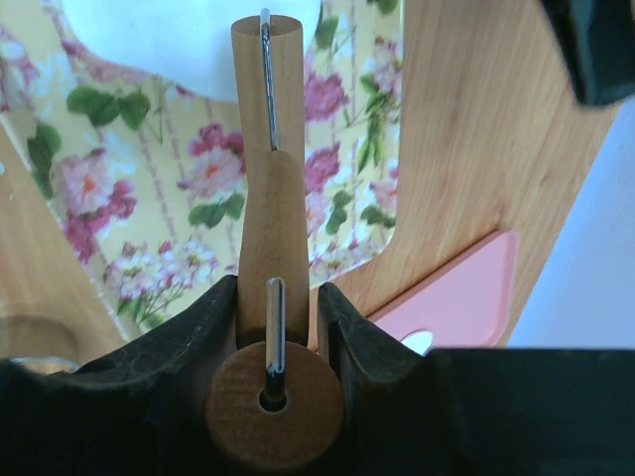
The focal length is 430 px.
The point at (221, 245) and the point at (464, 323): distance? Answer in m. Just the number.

0.363

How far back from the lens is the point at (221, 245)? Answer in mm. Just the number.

278

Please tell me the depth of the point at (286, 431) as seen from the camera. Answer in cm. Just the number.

8.7

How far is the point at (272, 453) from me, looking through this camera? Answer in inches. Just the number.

3.3

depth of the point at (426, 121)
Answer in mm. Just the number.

326

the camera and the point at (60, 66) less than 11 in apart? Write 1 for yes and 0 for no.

1

